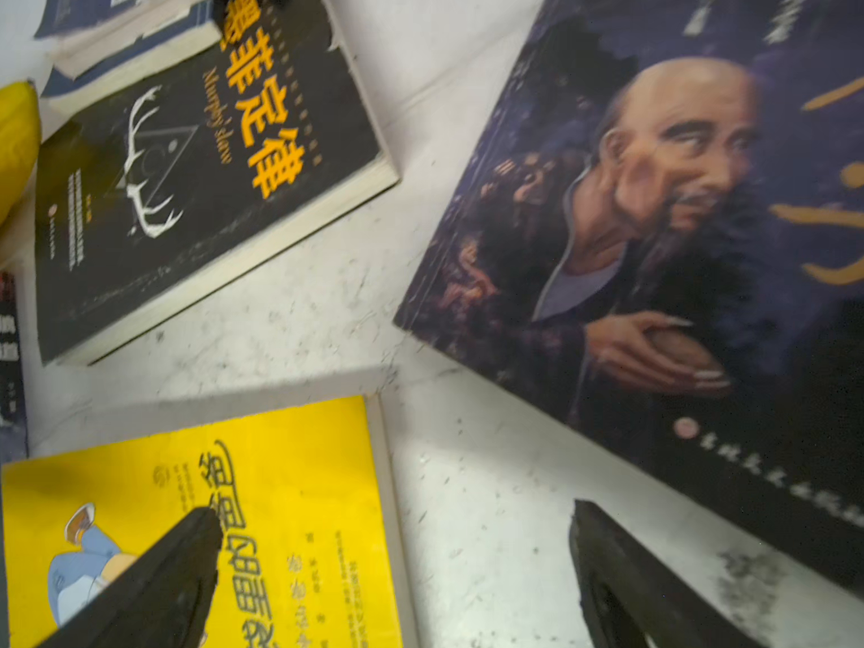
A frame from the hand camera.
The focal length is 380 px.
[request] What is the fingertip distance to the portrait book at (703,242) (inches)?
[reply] 4.6
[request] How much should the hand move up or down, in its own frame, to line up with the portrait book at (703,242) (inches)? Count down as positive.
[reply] -2.1
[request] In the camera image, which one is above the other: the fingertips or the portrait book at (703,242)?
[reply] the portrait book at (703,242)
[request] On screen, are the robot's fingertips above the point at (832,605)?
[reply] yes
